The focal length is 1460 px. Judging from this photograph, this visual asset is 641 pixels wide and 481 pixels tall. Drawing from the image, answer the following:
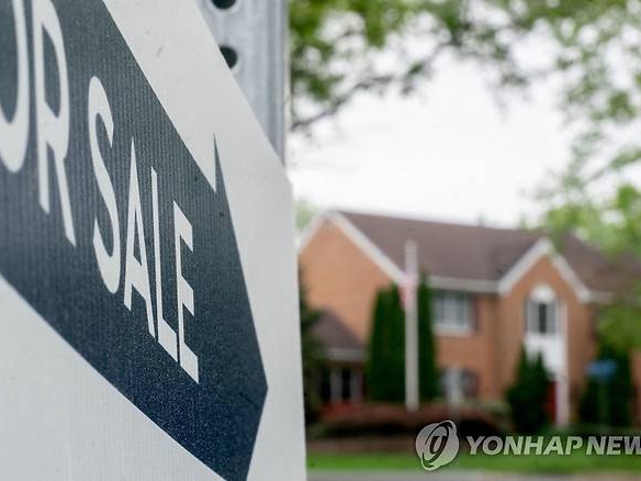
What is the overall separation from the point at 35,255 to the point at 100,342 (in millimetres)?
154

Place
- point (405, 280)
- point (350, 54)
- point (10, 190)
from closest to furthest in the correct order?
point (10, 190) → point (350, 54) → point (405, 280)

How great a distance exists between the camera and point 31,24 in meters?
1.09

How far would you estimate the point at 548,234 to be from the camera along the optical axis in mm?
21570

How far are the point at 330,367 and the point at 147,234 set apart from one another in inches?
1744

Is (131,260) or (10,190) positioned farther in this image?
(131,260)

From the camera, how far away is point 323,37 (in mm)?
11735

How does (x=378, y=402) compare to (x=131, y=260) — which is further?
(x=378, y=402)

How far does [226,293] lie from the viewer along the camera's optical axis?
180 centimetres

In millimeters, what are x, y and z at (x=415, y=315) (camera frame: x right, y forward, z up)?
(2896, 44521, -2293)

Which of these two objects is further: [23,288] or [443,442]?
[443,442]

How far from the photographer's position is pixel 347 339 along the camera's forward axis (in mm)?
46601

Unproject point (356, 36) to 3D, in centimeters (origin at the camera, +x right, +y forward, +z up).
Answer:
(29, 1176, 164)

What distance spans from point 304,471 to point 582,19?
7523mm

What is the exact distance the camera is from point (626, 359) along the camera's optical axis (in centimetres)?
4632

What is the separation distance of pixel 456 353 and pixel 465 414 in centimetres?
802

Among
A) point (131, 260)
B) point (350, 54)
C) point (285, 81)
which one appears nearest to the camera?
point (131, 260)

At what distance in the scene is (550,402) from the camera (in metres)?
46.9

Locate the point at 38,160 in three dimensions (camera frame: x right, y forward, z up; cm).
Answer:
(-21, 108, 6)

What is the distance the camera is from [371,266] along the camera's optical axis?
46.1 metres

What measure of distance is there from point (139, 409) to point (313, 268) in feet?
152

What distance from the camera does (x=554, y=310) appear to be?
157 feet

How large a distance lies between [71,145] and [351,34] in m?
10.8
